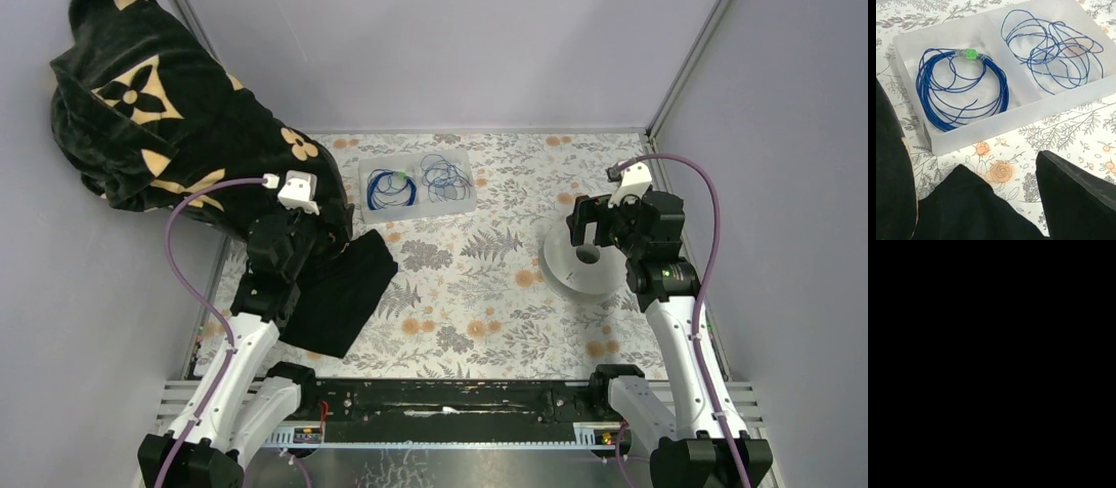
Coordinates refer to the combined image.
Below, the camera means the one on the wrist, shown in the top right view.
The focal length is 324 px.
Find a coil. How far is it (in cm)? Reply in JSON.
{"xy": [961, 82], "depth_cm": 47.2}
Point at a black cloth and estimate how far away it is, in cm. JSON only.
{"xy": [981, 233], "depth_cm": 34.2}
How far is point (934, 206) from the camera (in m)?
0.364
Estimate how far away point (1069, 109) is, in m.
0.456
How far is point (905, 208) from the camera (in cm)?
31.6
